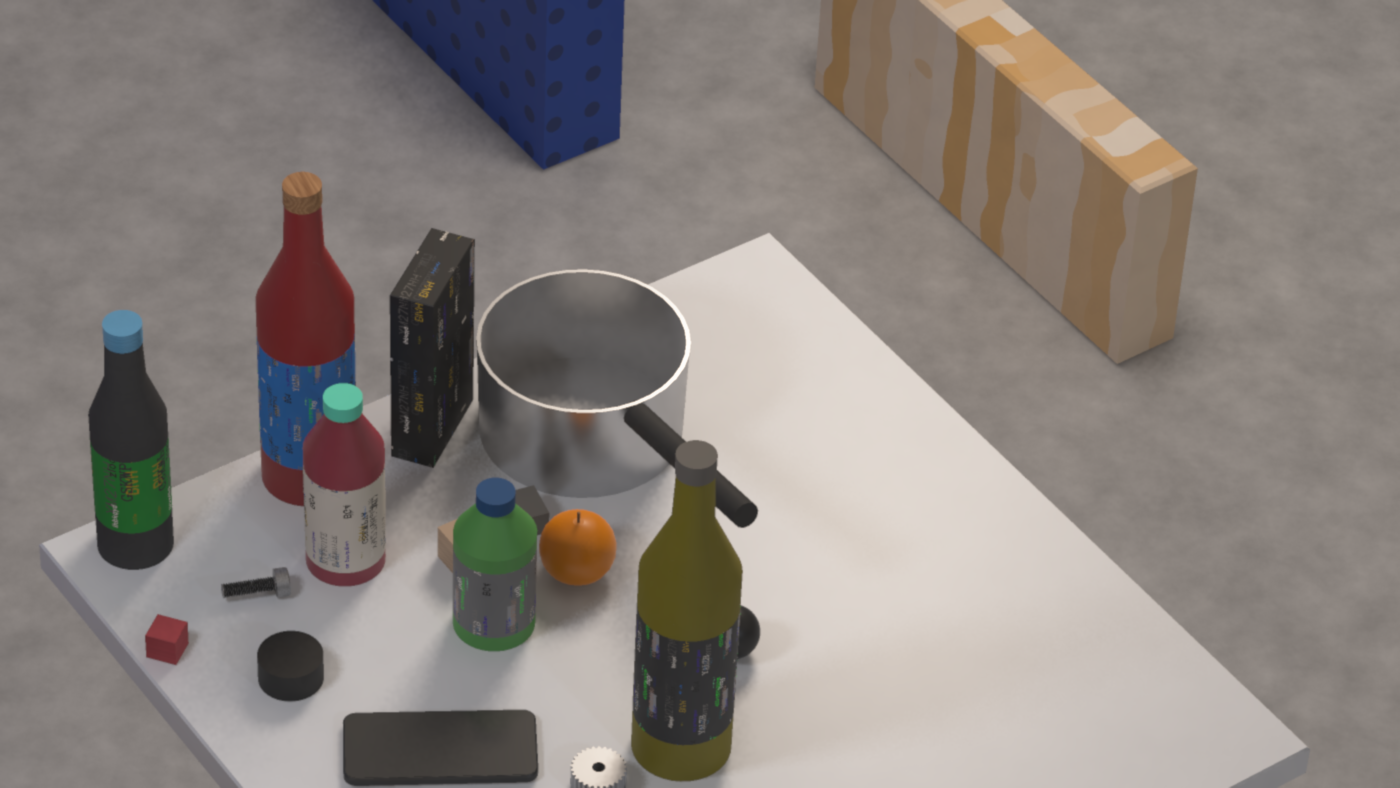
true distance the gear at x=598, y=769 to the bolt at x=260, y=585: 0.32m
depth of the bottle at x=494, y=570: 3.49m
the phone at x=440, y=747 z-depth: 3.46m
the spot at pixel x=1267, y=381 range from camera: 4.90m
the bottle at x=494, y=570 → the phone at x=440, y=747 length: 0.14m
depth to the bolt at x=260, y=585: 3.57m
farther from camera (the spot at pixel x=519, y=309 vs the spot at pixel x=1136, y=293): The spot at pixel x=1136, y=293
further back: the spot at pixel x=75, y=422 or the gear at x=598, y=769: The spot at pixel x=75, y=422
